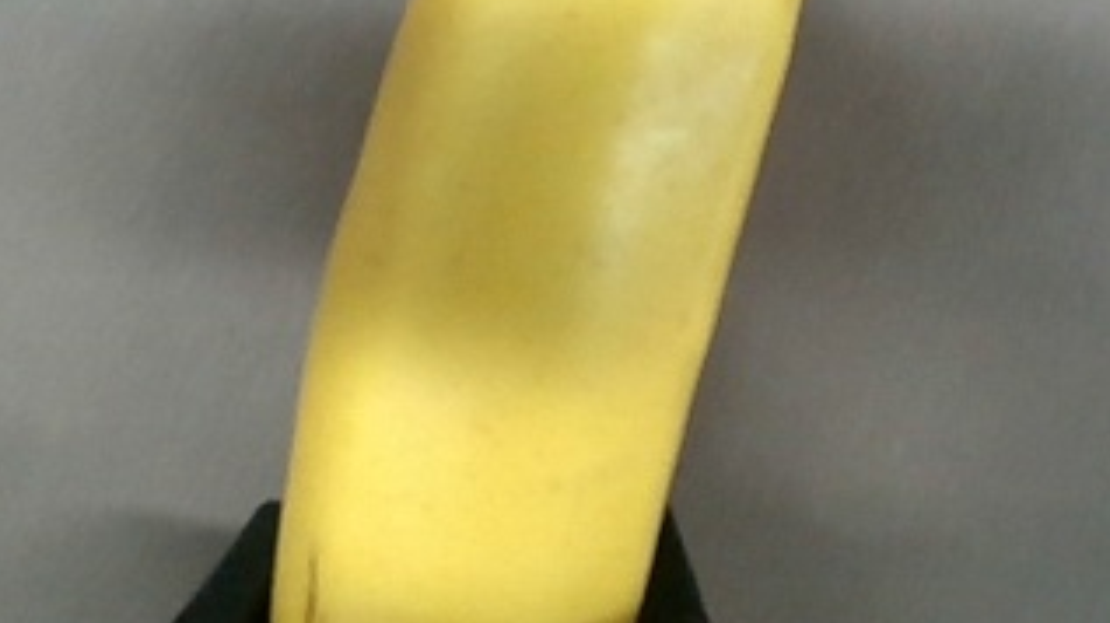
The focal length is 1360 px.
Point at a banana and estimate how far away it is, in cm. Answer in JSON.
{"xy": [597, 29], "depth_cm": 12.0}
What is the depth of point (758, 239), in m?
0.159
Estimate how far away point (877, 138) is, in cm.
15.8
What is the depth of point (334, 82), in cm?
15.8
